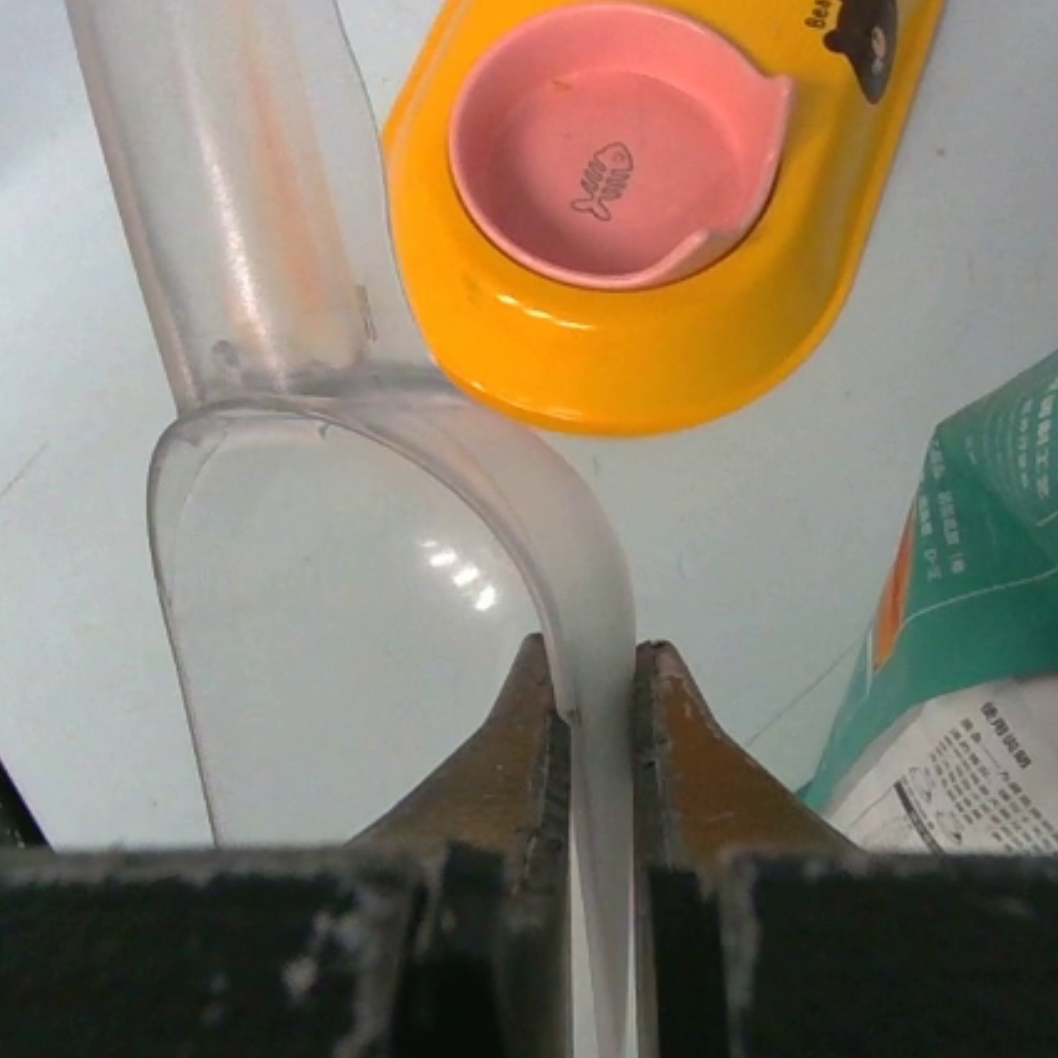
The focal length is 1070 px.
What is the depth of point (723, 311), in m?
0.411
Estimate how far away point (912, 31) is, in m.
0.479
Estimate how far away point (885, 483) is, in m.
0.427
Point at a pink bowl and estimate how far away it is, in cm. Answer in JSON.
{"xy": [619, 115], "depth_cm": 45.0}
